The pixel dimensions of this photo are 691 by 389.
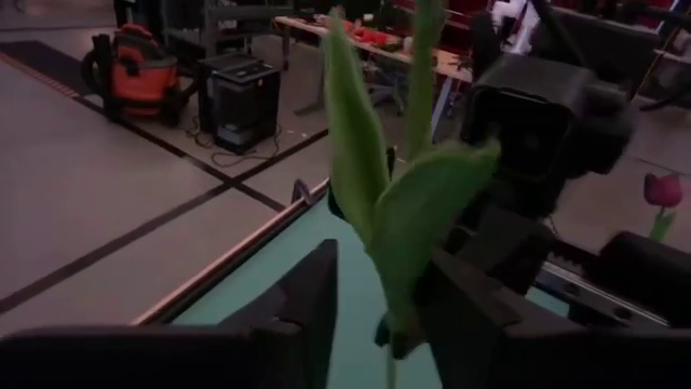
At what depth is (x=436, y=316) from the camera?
0.285 ft

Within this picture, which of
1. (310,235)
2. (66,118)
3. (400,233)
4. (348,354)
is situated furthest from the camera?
(66,118)

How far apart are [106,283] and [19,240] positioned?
0.530 metres

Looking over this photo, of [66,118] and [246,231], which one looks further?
[66,118]

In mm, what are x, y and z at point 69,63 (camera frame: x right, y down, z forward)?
(-2717, -1315, 3376)

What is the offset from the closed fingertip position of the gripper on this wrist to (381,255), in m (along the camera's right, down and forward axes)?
(-0.002, -0.005, -0.022)

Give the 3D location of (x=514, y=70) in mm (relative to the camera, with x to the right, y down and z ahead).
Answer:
(76, -58, 157)

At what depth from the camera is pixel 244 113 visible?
96.74 inches

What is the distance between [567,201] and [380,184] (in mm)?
3364

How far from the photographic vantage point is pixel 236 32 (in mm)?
3672

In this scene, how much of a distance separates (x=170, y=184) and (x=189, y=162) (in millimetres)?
279

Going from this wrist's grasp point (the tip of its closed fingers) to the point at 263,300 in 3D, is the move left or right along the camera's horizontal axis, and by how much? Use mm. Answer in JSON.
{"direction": "left", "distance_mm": 26}

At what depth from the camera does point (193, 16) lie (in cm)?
312.9

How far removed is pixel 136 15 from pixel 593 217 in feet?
14.115

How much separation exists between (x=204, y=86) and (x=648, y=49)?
2.682 m

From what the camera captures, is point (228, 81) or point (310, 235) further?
point (228, 81)

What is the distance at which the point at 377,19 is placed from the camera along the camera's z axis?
3176mm

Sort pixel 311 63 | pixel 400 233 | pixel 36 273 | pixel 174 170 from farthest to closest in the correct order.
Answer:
pixel 311 63 → pixel 174 170 → pixel 36 273 → pixel 400 233

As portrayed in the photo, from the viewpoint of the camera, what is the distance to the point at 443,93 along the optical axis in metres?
3.033

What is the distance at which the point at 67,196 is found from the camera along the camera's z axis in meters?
1.939

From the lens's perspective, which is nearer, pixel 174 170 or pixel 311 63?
pixel 174 170

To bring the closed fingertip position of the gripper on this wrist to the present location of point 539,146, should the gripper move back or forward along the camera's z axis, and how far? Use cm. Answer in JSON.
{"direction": "forward", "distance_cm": 3.7}

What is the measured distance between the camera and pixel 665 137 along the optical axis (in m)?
4.116

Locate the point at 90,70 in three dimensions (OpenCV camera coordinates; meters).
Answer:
(-1.973, -0.973, 2.647)

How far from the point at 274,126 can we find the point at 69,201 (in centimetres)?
147.7

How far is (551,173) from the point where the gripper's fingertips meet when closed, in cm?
9.4

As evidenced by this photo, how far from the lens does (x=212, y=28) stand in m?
3.157
